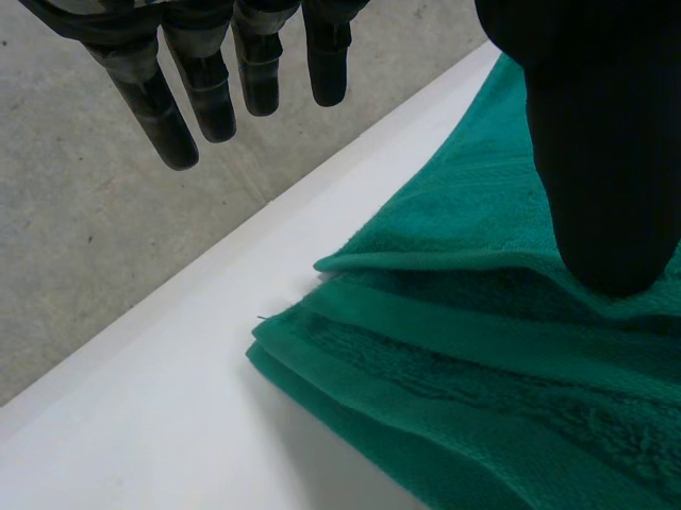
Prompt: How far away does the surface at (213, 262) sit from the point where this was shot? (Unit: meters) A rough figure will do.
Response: About 0.53 meters

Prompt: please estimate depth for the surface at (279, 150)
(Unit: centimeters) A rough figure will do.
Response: About 62 centimeters

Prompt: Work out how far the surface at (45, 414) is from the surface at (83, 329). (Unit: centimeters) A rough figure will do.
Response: About 13 centimeters

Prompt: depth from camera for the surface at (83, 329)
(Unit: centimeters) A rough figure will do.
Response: About 52 centimeters

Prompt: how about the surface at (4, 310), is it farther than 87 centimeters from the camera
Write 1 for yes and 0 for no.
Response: 0

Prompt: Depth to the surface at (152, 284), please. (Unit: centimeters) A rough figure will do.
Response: About 55 centimeters

